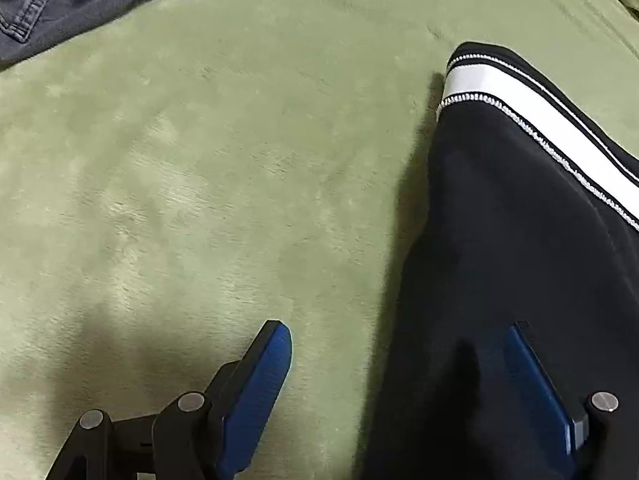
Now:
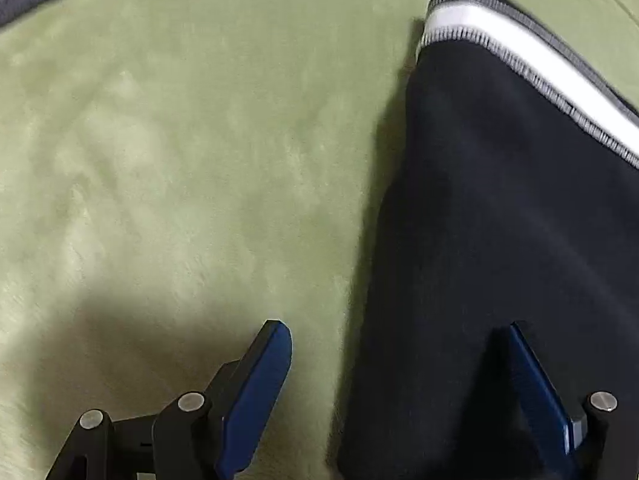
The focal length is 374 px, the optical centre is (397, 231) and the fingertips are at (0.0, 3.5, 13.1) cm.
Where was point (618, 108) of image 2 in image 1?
[618, 169]
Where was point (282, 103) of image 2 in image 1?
[314, 156]
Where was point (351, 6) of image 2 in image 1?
[375, 57]
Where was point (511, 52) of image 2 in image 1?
[522, 115]
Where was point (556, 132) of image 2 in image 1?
[561, 194]
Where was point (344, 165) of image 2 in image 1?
[371, 221]
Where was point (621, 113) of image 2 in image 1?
[621, 173]
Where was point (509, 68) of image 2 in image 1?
[521, 130]
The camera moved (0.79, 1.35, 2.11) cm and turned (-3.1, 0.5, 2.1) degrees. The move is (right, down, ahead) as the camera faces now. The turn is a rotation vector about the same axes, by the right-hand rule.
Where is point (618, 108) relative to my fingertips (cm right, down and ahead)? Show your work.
Match in image 1: (618, 169)
Lens distortion: too large to triangulate
Estimated depth: about 19.7 cm
Right of the camera: about 13.9 cm
Down from the camera: about -7.7 cm
From the fingertips = (right, down, depth) - fingertips = (13.9, -7.7, 19.7) - (0.0, 3.5, 13.1) = (13.9, -11.2, 6.6) cm
Between the fingers? no
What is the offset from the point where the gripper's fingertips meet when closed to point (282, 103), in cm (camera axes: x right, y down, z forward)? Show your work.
Match in image 1: (314, 156)
Lens distortion: too large to triangulate
Estimated depth: about 15.5 cm
Right of the camera: about -5.1 cm
Down from the camera: about -5.7 cm
From the fingertips = (right, down, depth) - fingertips = (-5.1, -5.7, 15.5) - (0.0, 3.5, 13.1) = (-5.1, -9.2, 2.4) cm
Between the fingers? no
